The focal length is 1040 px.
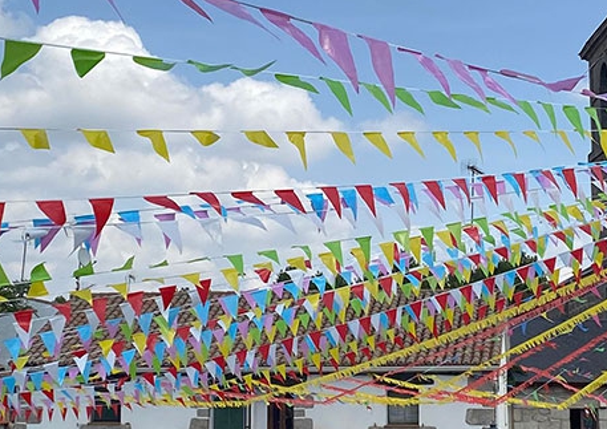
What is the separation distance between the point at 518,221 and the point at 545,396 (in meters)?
12.2

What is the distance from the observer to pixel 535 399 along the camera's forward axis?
20800 mm

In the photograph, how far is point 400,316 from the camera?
12.6 m

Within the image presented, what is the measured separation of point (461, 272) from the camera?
423 inches

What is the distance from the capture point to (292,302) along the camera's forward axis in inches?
447

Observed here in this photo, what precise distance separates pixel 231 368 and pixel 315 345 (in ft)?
3.68

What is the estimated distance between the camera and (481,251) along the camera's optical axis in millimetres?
10096

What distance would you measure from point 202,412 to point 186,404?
2.38 meters

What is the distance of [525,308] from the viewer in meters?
14.1

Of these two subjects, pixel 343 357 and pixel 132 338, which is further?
pixel 343 357

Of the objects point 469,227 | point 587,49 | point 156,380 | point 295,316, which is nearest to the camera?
point 469,227

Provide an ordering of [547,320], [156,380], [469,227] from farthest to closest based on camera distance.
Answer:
[547,320] → [156,380] → [469,227]

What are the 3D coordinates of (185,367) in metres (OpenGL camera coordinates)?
(-1.51, -1.95, -13.46)

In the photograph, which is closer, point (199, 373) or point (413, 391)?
point (199, 373)

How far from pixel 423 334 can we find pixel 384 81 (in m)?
12.1

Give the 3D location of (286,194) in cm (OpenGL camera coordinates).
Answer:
(-12, 14, -717)

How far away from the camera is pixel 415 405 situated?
703 inches

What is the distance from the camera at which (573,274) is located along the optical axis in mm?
11446

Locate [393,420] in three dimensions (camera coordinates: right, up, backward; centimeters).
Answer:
(155, -354, -1790)

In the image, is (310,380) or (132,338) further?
(310,380)

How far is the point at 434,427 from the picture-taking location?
58.1 ft

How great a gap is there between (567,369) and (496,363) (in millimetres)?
4218

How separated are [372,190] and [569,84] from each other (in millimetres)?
1759
